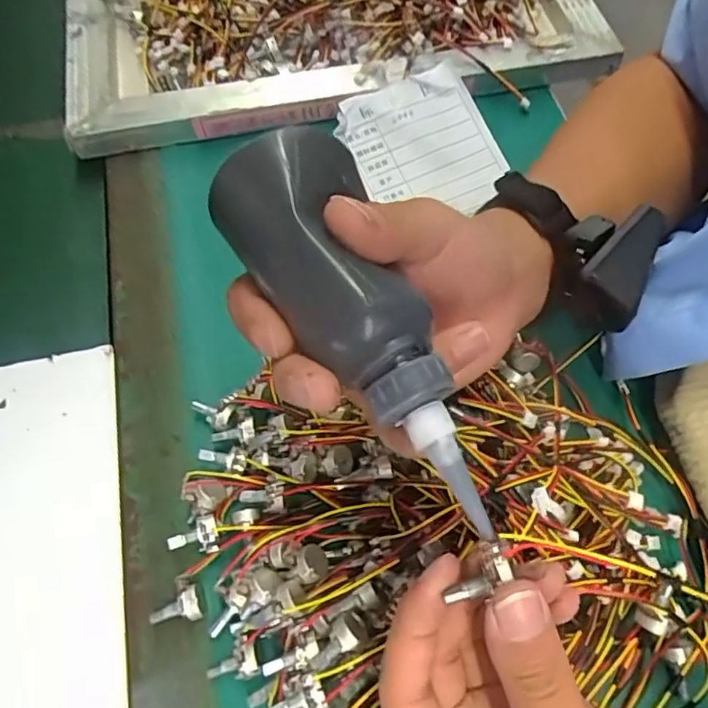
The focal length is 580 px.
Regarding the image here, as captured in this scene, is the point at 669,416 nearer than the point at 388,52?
Yes

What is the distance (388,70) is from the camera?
1.406ft

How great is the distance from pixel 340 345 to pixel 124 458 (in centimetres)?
20.1

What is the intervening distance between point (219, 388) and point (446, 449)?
8.33 inches

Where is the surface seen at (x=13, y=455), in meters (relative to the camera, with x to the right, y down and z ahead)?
(-0.195, 0.059, 0.352)

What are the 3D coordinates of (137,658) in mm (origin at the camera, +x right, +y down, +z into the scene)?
(-104, 147, 288)

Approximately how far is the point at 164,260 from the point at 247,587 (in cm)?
23.2

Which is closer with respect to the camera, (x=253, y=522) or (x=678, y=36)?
(x=253, y=522)

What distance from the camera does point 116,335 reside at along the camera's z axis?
0.372 meters

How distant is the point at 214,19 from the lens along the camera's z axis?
47.9 cm

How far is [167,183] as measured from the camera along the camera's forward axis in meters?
0.437

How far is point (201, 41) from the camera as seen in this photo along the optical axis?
47.3 centimetres

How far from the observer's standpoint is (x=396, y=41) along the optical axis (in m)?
0.444

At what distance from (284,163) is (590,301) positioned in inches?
6.08

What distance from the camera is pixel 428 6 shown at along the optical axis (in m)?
0.441

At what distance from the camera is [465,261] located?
237 millimetres

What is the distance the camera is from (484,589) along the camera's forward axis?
18.8 centimetres

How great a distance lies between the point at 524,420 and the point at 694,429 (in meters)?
0.090

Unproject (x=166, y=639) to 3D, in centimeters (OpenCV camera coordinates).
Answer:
(-9.0, 13.9, 28.9)

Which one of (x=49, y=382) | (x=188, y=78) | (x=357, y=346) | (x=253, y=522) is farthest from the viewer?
(x=188, y=78)

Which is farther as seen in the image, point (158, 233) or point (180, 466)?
point (158, 233)

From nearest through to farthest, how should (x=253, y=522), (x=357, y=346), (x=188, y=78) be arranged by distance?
(x=357, y=346) < (x=253, y=522) < (x=188, y=78)

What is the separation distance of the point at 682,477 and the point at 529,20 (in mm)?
396
